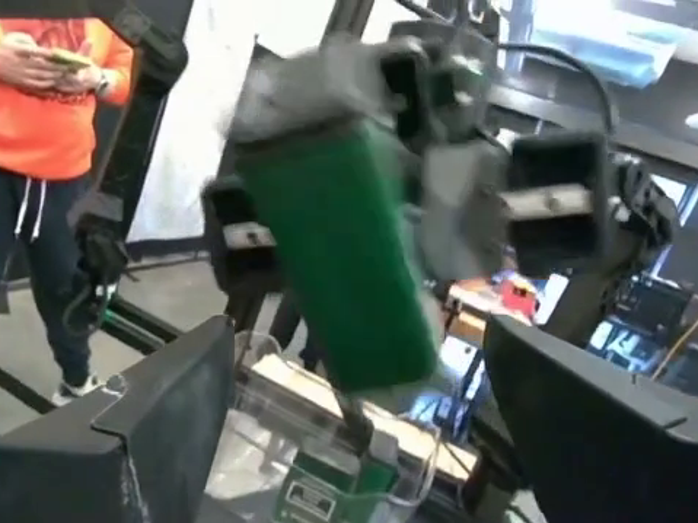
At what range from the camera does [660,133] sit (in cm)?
358.5

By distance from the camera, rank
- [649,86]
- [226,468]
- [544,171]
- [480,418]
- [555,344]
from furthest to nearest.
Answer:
[649,86]
[480,418]
[226,468]
[544,171]
[555,344]

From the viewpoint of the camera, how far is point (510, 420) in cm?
9.7

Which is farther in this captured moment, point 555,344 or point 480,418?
point 480,418

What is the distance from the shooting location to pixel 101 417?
0.200 feet

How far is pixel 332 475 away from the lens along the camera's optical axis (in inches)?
16.75

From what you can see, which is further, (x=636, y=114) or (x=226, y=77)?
(x=636, y=114)

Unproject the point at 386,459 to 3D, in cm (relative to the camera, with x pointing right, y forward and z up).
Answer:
(3.7, 46.8, -19.4)

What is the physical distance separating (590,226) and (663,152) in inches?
162.59

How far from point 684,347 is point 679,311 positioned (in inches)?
20.96

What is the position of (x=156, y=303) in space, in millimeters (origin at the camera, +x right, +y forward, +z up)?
(-1157, 2792, -253)

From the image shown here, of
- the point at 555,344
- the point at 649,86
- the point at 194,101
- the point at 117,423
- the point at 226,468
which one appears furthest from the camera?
the point at 649,86

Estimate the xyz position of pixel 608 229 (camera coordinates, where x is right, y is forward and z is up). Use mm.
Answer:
(112, 210, 14)

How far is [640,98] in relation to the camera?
3.564 m

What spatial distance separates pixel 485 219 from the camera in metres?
0.211

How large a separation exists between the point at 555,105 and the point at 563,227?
13.493 ft

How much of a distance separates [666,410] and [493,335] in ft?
0.129

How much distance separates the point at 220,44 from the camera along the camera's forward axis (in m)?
2.926

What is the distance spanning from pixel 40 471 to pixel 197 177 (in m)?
3.461

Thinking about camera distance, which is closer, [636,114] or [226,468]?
[226,468]

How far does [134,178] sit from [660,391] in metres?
0.703

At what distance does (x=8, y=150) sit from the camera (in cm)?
113.2

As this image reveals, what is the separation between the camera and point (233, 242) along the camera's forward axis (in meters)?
0.246
